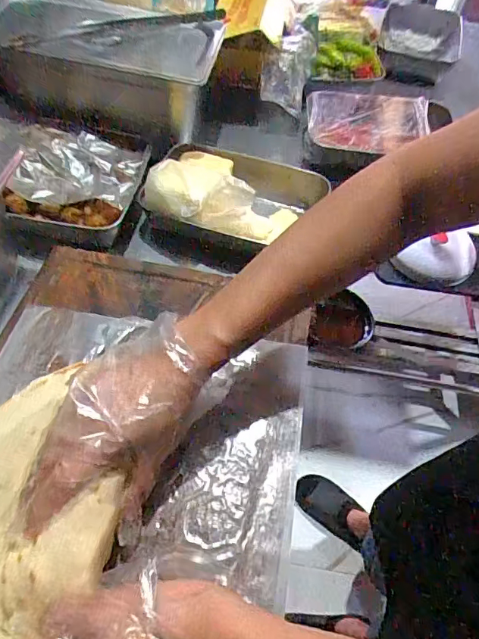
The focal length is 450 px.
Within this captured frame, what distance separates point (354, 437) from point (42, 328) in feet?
3.500

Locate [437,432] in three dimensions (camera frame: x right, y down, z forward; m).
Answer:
(0.576, 0.329, 1.340)

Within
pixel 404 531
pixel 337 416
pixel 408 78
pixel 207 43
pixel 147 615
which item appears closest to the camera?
pixel 147 615

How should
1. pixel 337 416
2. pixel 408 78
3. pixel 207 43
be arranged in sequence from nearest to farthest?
pixel 207 43 < pixel 408 78 < pixel 337 416

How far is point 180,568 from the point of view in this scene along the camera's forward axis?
1.103 ft

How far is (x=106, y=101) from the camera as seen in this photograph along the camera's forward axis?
1.995ft

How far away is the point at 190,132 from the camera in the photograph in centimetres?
64.1

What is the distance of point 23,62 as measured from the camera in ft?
1.861

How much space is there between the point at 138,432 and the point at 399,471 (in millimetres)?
1123

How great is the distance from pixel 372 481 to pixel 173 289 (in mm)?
969

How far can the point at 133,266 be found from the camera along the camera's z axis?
1.688 ft

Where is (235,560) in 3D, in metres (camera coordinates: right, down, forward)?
(-0.003, 0.182, 0.344)

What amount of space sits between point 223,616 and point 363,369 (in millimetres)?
998

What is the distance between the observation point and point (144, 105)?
604mm

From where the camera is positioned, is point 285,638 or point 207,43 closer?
point 285,638

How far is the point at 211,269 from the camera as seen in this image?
0.579 meters

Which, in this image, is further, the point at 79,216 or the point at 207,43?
the point at 207,43

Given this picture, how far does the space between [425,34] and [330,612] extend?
1.282 metres

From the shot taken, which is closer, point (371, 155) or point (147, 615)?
point (147, 615)

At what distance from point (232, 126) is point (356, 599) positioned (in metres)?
1.058

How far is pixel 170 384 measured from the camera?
1.101ft

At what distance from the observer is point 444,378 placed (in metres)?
1.226

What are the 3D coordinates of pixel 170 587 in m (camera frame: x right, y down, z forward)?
(-0.042, 0.160, 0.271)
